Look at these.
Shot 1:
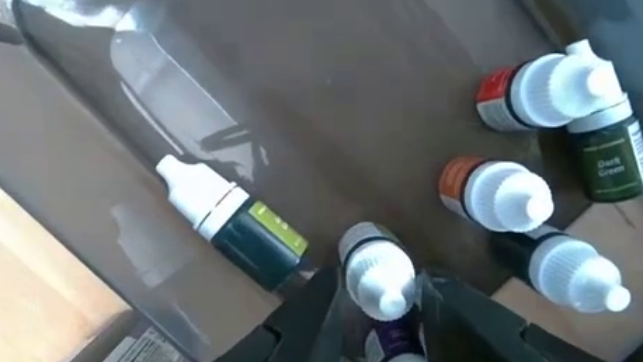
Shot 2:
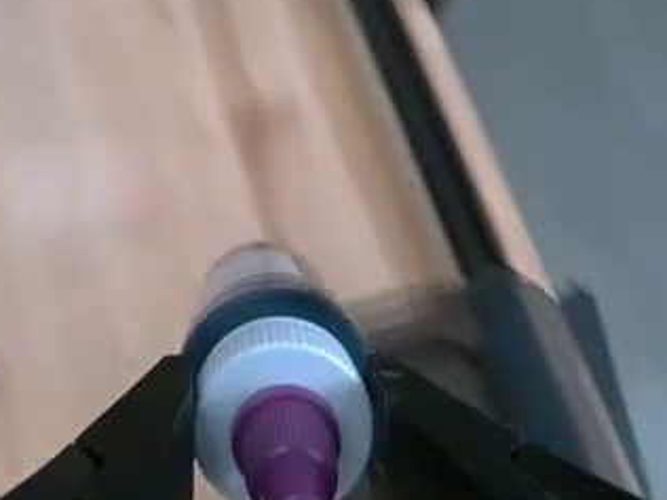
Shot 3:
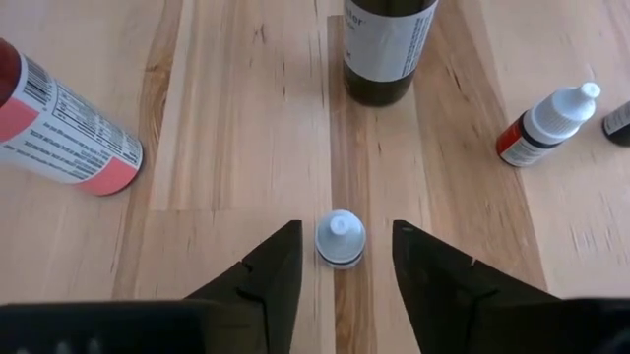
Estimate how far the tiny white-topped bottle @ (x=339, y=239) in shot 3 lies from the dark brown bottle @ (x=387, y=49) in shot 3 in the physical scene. 3.0 in or so.
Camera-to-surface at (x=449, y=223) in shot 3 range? It's 5.5 in away.
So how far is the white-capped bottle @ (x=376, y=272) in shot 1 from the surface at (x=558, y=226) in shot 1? About 3.3 in.
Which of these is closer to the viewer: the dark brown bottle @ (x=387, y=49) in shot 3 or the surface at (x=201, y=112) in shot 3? The dark brown bottle @ (x=387, y=49) in shot 3 is closer.
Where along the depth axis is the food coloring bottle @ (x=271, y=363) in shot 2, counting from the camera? About 3.7 in from the camera.
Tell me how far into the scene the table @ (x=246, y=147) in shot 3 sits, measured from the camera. The depth is 6.2 in.
